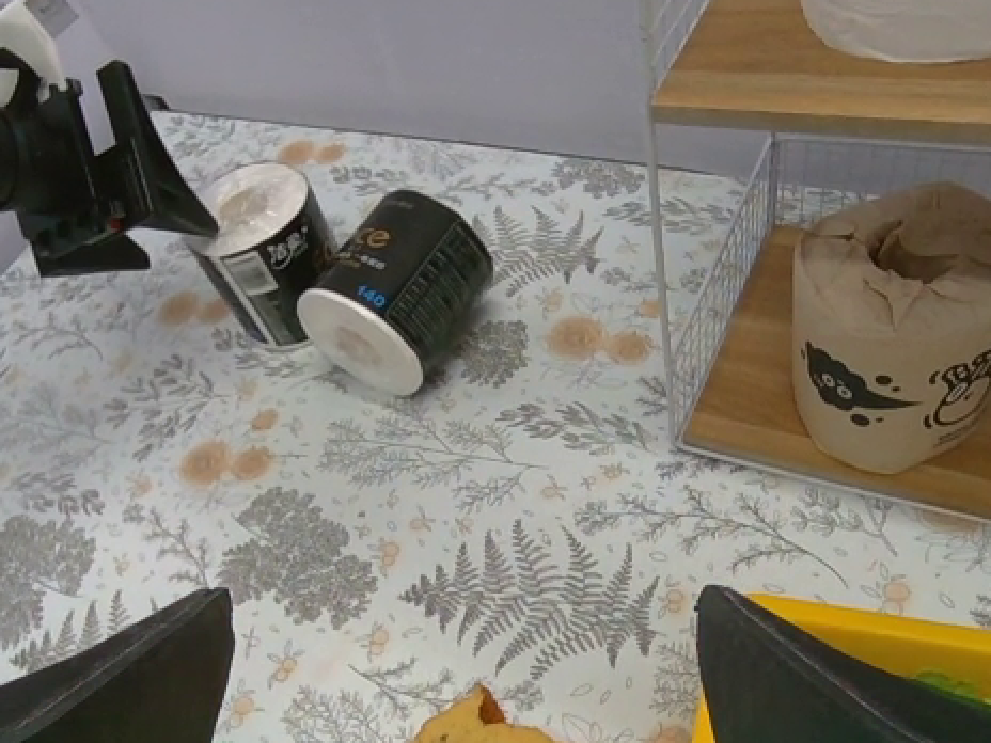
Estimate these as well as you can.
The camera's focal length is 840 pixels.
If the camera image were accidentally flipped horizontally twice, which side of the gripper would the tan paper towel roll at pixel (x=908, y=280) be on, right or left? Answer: right
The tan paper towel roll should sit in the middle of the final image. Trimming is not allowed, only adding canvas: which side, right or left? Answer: right
